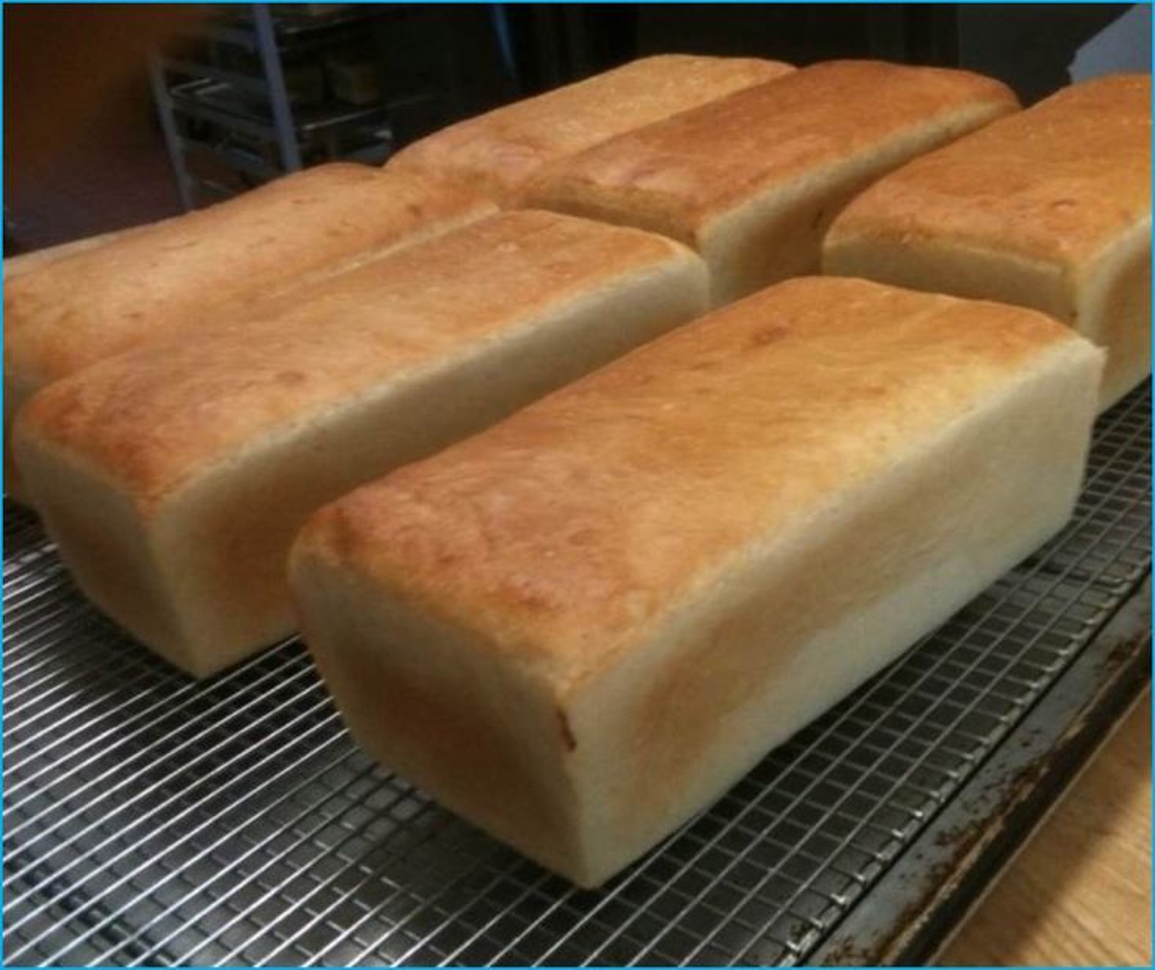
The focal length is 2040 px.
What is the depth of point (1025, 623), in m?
0.76
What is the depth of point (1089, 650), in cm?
74.2
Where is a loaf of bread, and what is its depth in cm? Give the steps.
Pixel: (686, 554)
Endpoints: (353, 724), (1094, 347)
Size in pixels = sqrt((1094 - 353)**2 + (724 - 347)**2) = 831 px
Real size ~ 28.0 cm
Depth = focal length * real size / size in pixels = 2040 * 28.0 / 831 = 68.7 cm
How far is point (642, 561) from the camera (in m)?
0.65
